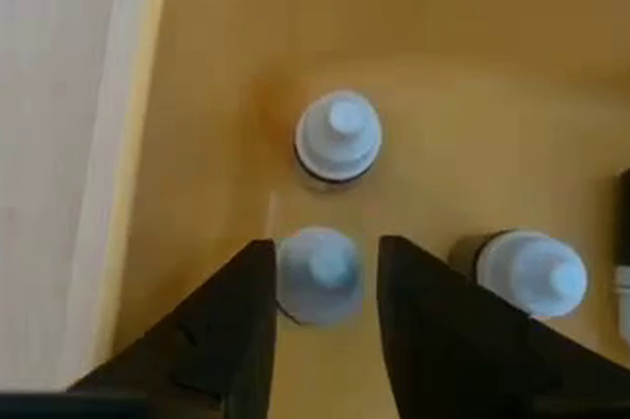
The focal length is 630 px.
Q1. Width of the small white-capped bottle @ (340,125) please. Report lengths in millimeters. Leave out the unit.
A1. 18

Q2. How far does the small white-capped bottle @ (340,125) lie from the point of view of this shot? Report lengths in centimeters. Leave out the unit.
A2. 12.2

